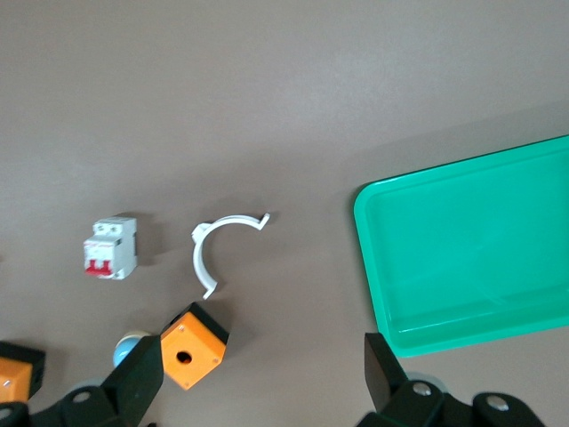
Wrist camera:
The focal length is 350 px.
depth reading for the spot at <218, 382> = 0.550 m.
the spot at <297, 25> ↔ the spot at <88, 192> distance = 0.359 m.
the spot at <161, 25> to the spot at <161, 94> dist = 0.083 m.
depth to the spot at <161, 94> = 0.445 m.
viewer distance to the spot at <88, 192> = 0.480 m.
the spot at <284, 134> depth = 0.453 m.
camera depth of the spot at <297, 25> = 0.420 m.
